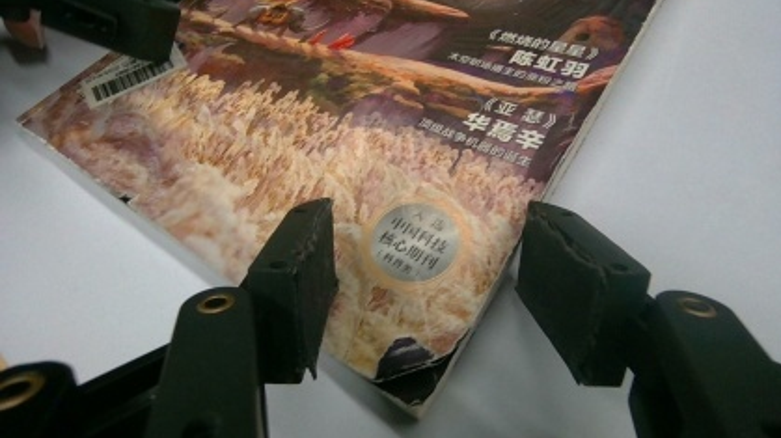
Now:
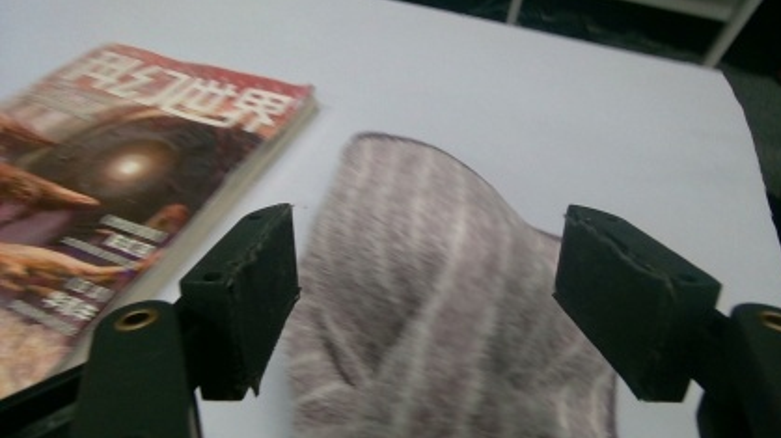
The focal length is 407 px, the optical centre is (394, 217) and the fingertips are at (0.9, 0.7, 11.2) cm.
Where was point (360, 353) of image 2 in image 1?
out of view
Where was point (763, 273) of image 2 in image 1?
out of view
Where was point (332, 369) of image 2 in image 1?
out of view
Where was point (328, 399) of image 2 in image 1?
out of view
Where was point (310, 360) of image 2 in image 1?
out of view
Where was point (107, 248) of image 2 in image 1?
[516, 66]
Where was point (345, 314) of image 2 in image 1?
out of view
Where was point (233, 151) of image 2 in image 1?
out of view
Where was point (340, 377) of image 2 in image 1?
out of view
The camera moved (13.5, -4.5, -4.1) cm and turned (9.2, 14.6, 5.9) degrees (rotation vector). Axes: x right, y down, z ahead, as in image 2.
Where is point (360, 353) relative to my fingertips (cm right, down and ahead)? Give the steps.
Same point in image 1: out of view, so can't triangulate
Depth ≈ 15.4 cm
Right of the camera = (x − centre x) × depth ÷ focal length = (360 − 394) × 15.4 ÷ 407 = -1.3 cm
Down from the camera = (y − centre y) × depth ÷ focal length = (353 − 217) × 15.4 ÷ 407 = 5.1 cm
From the fingertips = (right, down, depth) − fingertips = (-1.3, 5.1, 15.4) − (0.9, 0.7, 11.2) = (-2.2, 4.4, 4.2) cm
Between the fingers? no
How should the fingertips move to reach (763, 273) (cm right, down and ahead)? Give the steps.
Same point in image 1: out of view, so can't triangulate
Depth ≈ 21.0 cm
Right of the camera ≈ 19.2 cm
Down from the camera ≈ 2.9 cm
From the fingertips = (right, down, depth) − fingertips = (19.2, 2.9, 21.0) − (0.9, 0.7, 11.2) = (18.3, 2.2, 9.8) cm
Between the fingers? no
